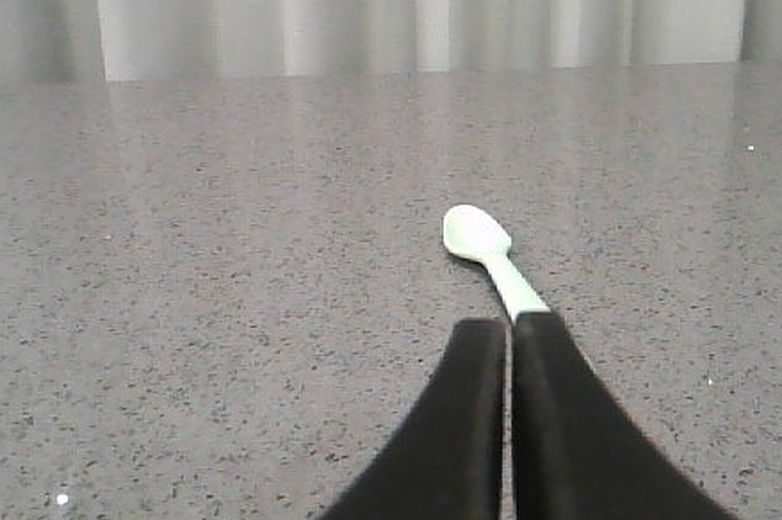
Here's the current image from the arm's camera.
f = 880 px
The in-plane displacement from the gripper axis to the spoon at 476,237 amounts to 0.9 centimetres to the left and 12.5 centimetres down.
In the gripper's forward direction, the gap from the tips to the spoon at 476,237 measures 28.2 centimetres.
